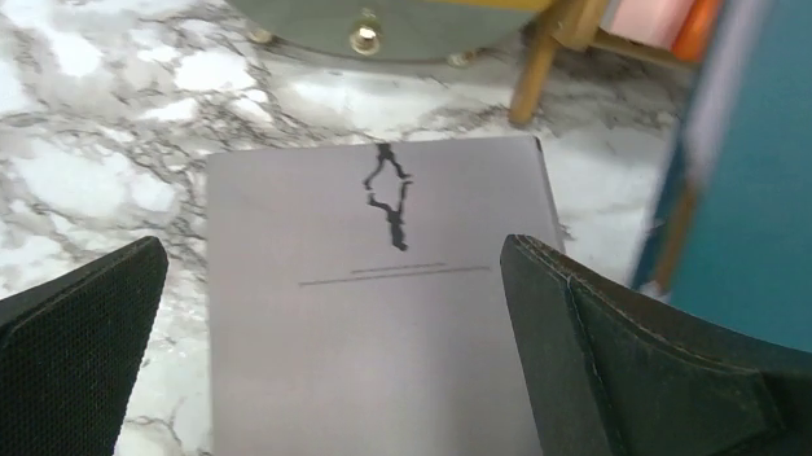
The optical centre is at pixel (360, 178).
Q: I'm trying to figure out where the grey book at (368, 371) is compared to the tips of the gripper fingers. Can you give me x, y, z in centimeters? The axes follow the camera: x right, y down, z forward.
A: (1.1, 6.8, 10.2)
